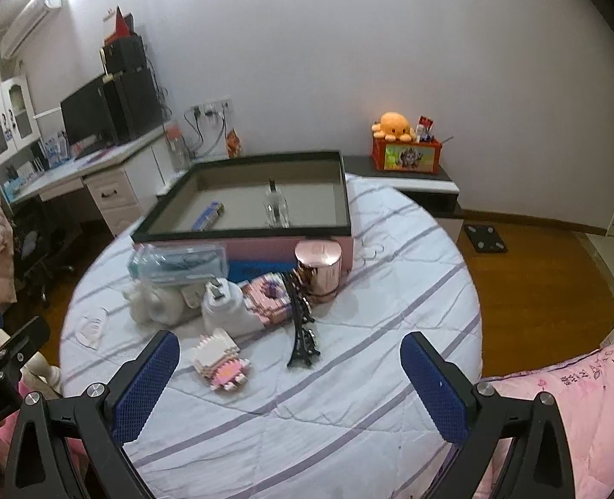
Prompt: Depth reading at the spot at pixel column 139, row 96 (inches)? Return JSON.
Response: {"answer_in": 38.8}

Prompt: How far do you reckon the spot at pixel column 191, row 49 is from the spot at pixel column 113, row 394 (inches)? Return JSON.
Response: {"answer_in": 61.4}

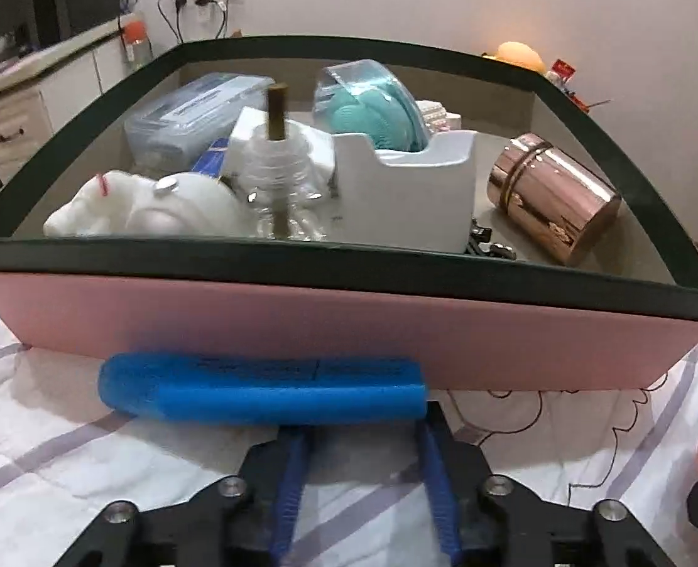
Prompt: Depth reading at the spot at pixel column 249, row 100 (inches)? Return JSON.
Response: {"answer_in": 8.4}

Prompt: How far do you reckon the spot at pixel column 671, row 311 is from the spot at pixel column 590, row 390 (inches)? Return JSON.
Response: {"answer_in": 1.9}

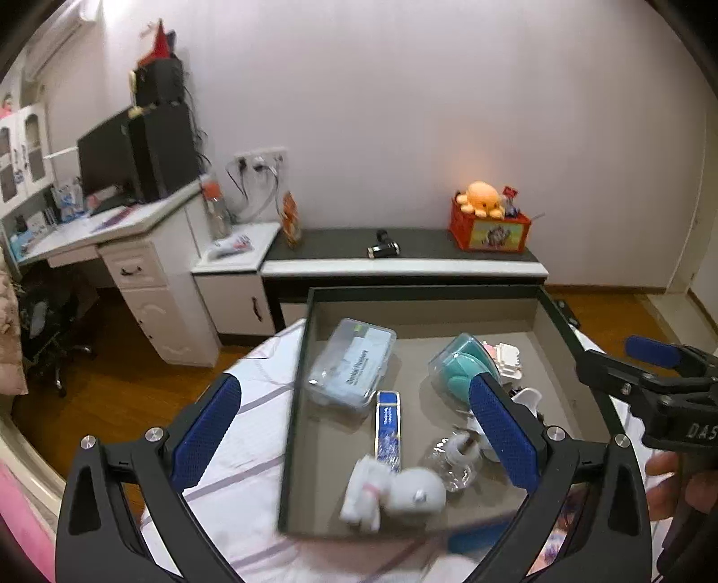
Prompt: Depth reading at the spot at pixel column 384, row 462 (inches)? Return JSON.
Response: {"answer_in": 7.1}

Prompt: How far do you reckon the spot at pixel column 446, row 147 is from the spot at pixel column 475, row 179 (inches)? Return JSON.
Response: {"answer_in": 8.1}

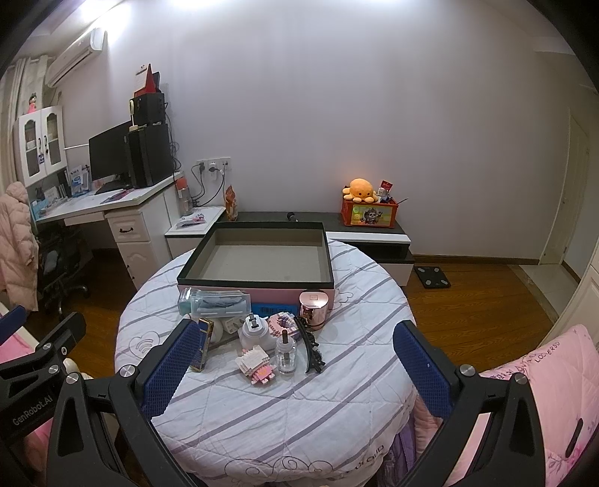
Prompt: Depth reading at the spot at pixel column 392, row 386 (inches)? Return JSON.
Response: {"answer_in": 10.4}

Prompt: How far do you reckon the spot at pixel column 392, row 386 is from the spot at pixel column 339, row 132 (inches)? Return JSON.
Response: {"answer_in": 54.6}

